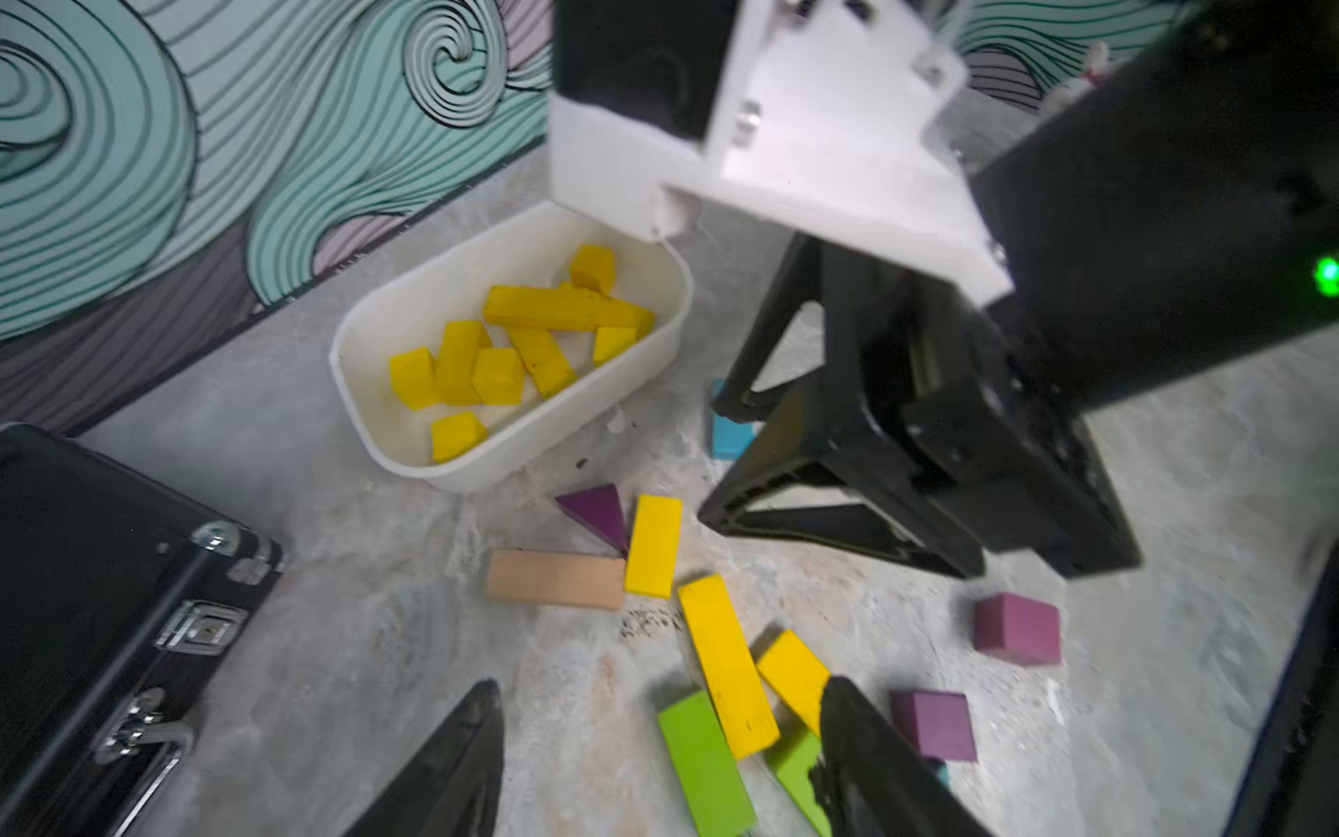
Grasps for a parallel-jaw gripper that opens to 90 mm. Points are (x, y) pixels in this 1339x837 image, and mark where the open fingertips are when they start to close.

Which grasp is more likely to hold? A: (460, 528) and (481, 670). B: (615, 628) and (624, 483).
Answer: B

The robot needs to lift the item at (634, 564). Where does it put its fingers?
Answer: [[577, 626], [596, 483]]

